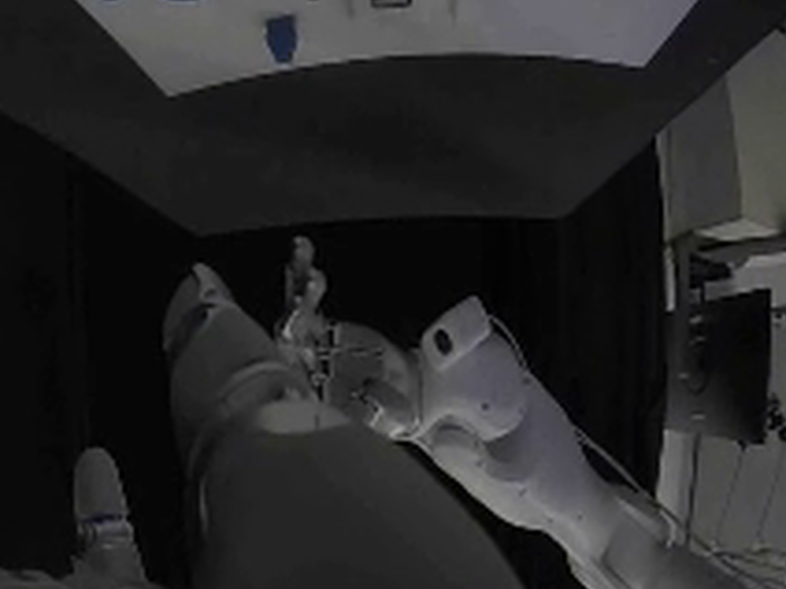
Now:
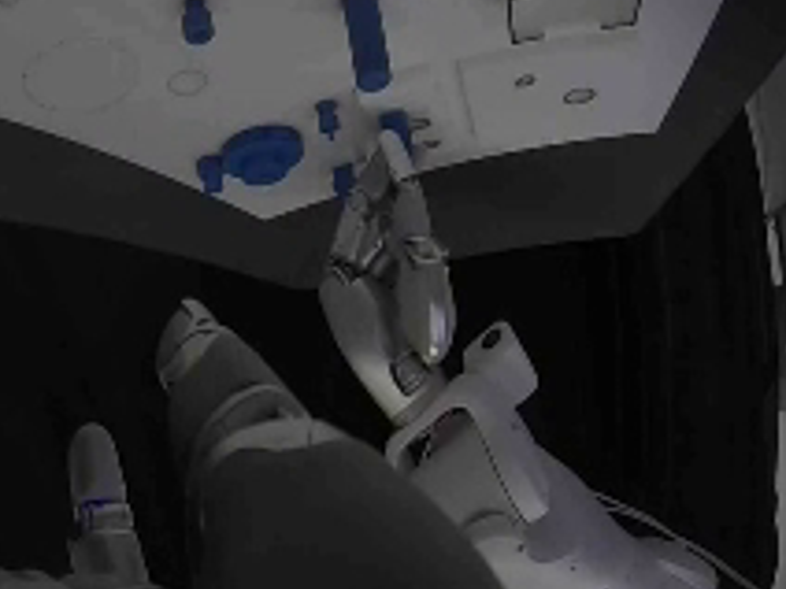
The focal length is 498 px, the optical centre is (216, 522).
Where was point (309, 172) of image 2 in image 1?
[240, 9]
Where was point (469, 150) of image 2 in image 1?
[437, 33]
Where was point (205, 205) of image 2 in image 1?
[93, 45]
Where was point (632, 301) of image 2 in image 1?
[531, 303]
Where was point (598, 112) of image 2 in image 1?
[602, 8]
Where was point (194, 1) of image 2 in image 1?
out of view
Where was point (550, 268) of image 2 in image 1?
[453, 257]
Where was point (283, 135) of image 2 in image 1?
out of view
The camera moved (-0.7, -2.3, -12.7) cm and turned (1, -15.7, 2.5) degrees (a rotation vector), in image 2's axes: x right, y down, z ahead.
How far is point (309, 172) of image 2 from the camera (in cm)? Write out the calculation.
In image 1: (240, 9)
Lens distortion: too large to triangulate
Estimated depth ≈ 38.8 cm
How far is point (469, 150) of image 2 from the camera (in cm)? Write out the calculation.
In image 1: (437, 33)
Lens distortion: too large to triangulate
Estimated depth ≈ 33.8 cm
